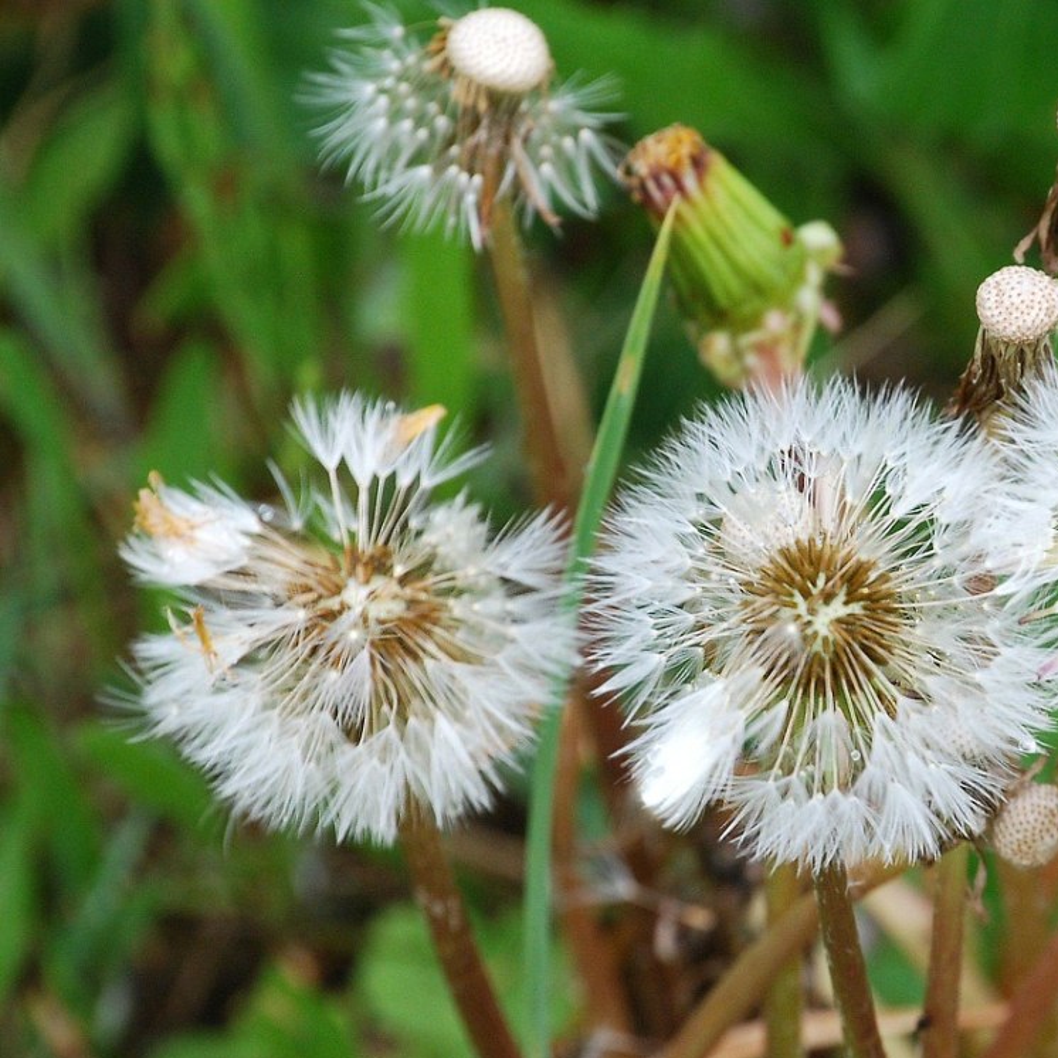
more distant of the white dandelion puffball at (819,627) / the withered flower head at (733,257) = withered flower head
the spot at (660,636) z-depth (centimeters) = 21
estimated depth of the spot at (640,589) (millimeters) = 212
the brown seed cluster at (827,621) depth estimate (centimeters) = 21
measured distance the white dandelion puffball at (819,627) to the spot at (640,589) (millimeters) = 16
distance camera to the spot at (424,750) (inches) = 9
